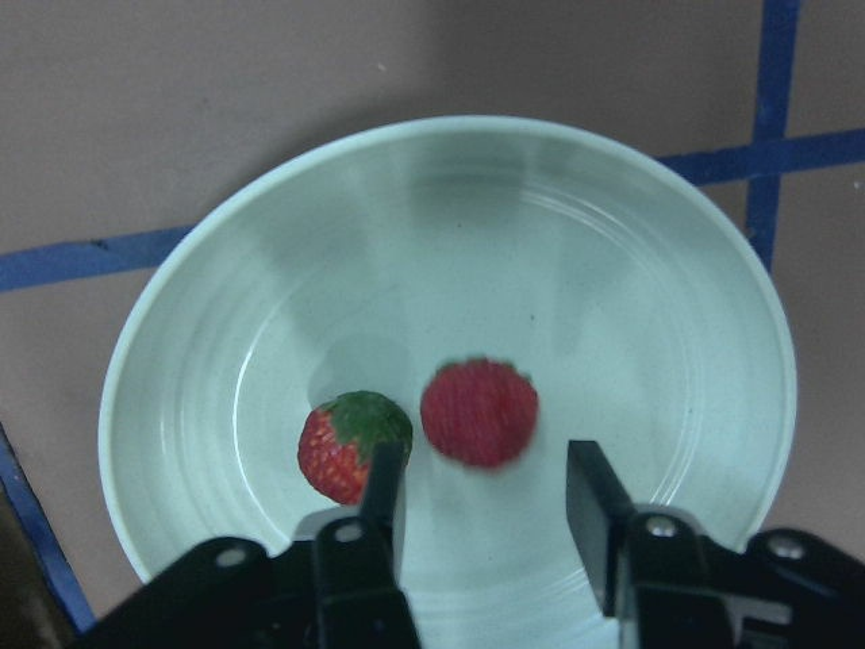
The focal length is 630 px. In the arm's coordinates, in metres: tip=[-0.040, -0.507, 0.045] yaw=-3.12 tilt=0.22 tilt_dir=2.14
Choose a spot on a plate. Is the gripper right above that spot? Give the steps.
Plate: pixel (410, 246)
Where the gripper would land: (472, 414)
Gap right in the picture ≈ -0.016 m
Gap up in the picture ≈ 0.050 m
Picture right, in the arm's axes = (cos(yaw), sin(yaw)) = (cos(-3.12), sin(-3.12)) = (-1.000, -0.022)
Picture up, in the arm's axes = (-sin(yaw), cos(yaw)) = (0.022, -1.000)
Move = gap right * picture right + gap up * picture up = -0.016 * (-1.000, -0.022) + 0.050 * (0.022, -1.000) = (0.017, -0.050) m
Target = tip + move = (-0.040, -0.507) + (0.017, -0.050) = (-0.023, -0.557) m
Length of the move = sqrt(0.017^2 + (-0.050)^2) = 0.053 m
Lined up (within 0.02 m)? 0.053 >= 0.02, so no
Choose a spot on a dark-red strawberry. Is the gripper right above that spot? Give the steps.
Dark-red strawberry: pixel (343, 429)
Where the gripper would land: (472, 414)
Gap right in the picture ≈ -0.037 m
Gap up in the picture ≈ 0.007 m (as if seen from straight overhead; perspective puts the point's pixel below the landing spot)
Picture right, in the arm's axes = (cos(yaw), sin(yaw)) = (cos(-3.12), sin(-3.12)) = (-1.000, -0.022)
Picture up, in the arm's axes = (-sin(yaw), cos(yaw)) = (0.022, -1.000)
Move = gap right * picture right + gap up * picture up = -0.037 * (-1.000, -0.022) + 0.007 * (0.022, -1.000) = (0.037, -0.006) m
Target = tip + move = (-0.040, -0.507) + (0.037, -0.006) = (-0.003, -0.513) m
Length of the move = sqrt(0.037^2 + (-0.006)^2) = 0.037 m
Lined up (within 0.02 m)? 0.037 >= 0.02, so no
